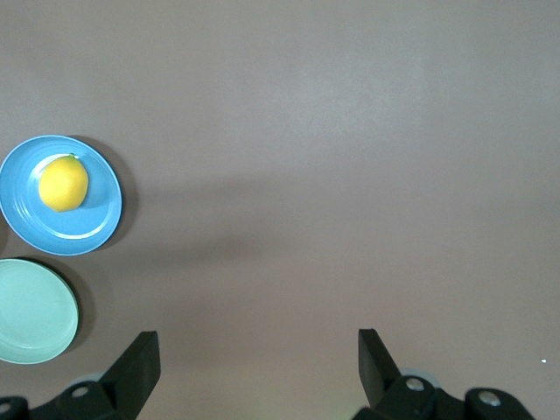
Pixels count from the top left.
Let me check the distance from the lemon @ (63,184) to the green plate @ (31,311). -> 26.3 centimetres
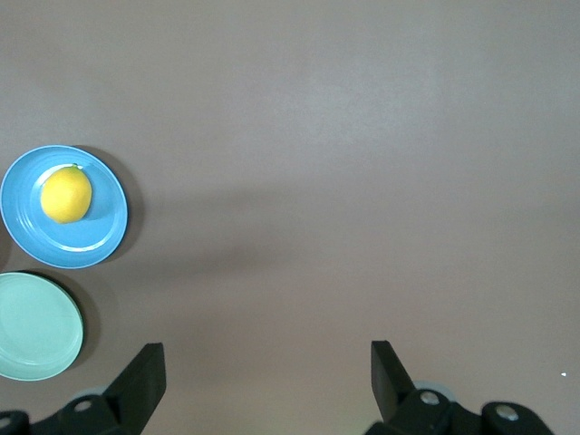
Let me check the distance from the blue plate @ (101,237) to the spot at pixel (415,145). -> 53.1 centimetres
